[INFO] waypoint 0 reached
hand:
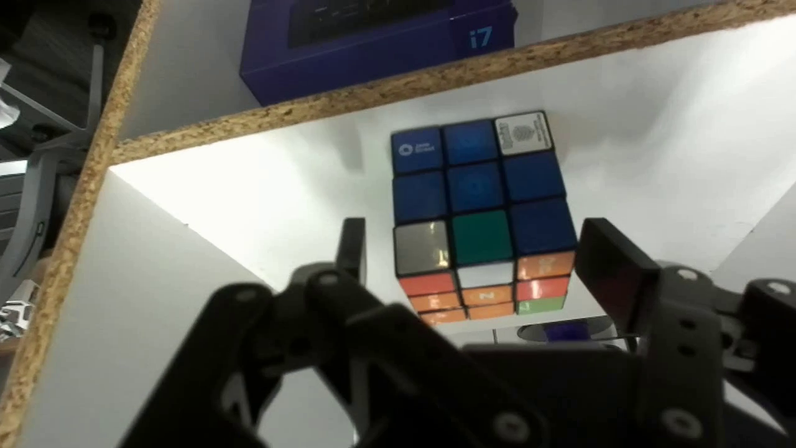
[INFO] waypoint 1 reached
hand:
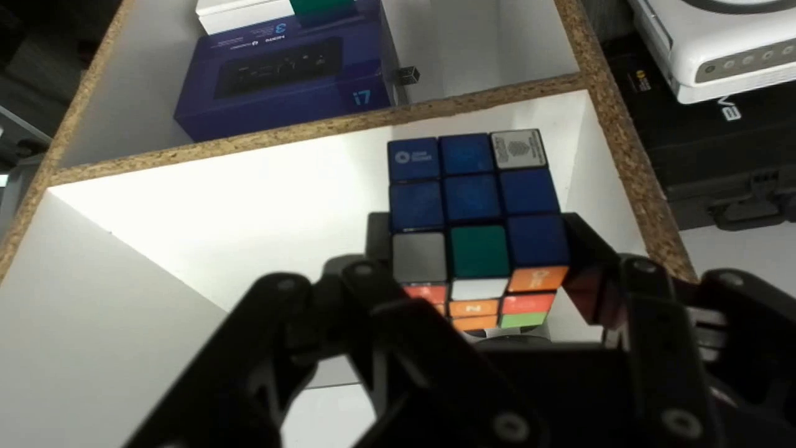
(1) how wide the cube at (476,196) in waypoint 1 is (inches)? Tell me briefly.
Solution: Looks like 0.7 inches.
